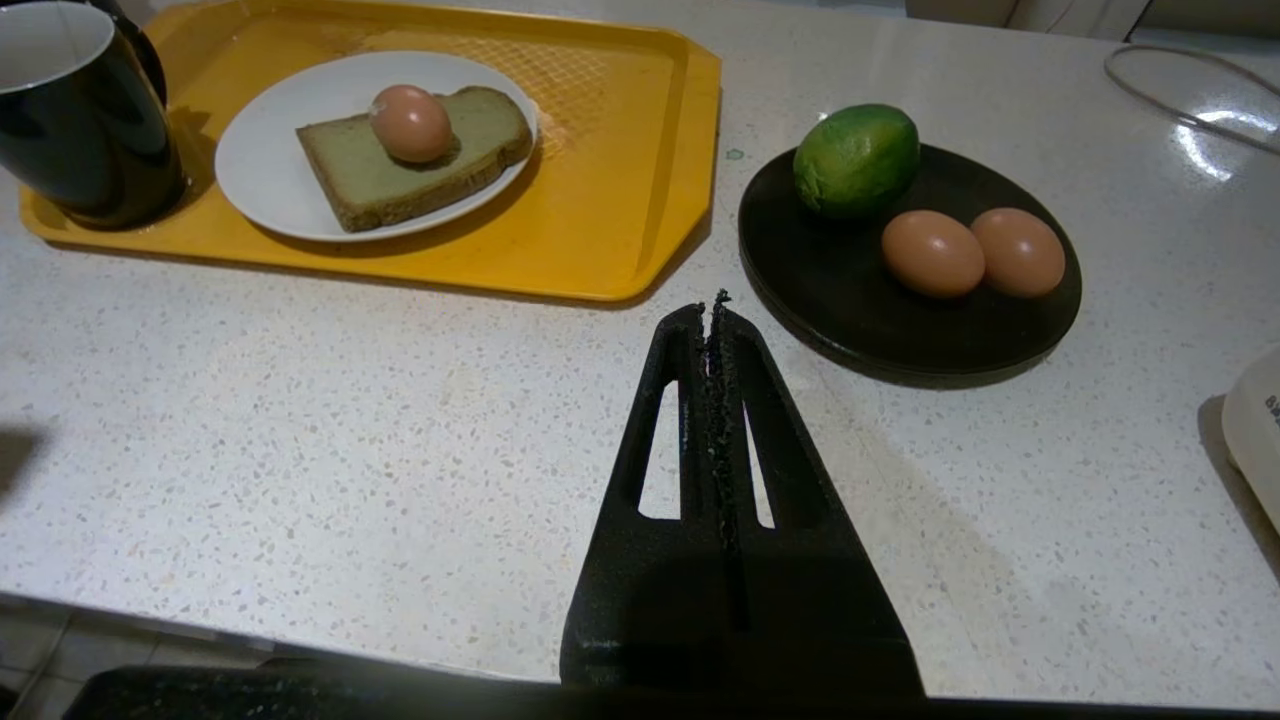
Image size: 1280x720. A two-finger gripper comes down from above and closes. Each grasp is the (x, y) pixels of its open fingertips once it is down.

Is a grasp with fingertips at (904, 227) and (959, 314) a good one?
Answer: Yes

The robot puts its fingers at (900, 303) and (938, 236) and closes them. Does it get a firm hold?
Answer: Yes

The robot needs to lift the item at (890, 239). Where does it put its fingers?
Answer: [[861, 249], [986, 298]]

